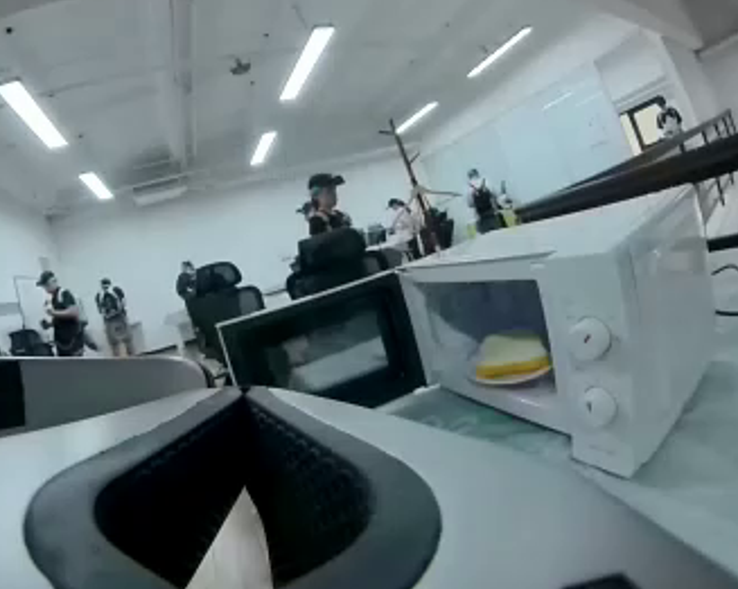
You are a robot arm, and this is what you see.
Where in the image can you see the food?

<513, 357>

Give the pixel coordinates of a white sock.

I can't tell, because I don't see any white sock.

